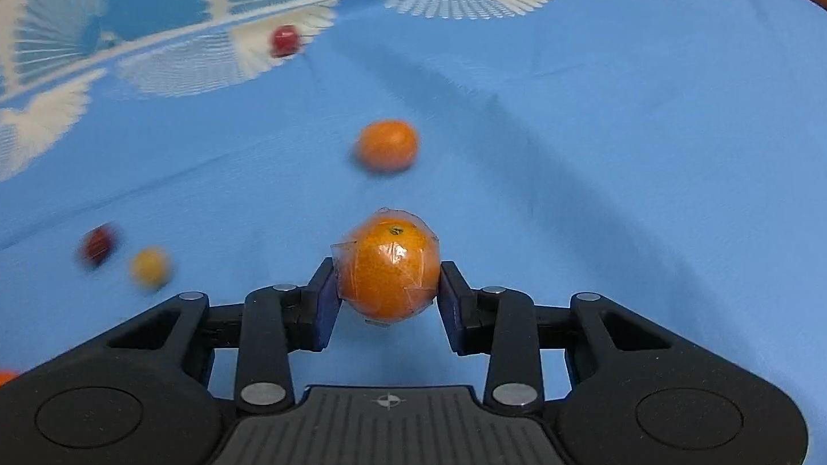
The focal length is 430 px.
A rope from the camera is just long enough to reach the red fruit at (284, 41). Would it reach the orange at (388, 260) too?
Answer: yes
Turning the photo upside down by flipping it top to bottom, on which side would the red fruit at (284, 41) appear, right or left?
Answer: left
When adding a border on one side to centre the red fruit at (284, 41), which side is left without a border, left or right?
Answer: right
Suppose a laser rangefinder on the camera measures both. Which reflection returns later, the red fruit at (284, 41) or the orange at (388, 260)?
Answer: the red fruit
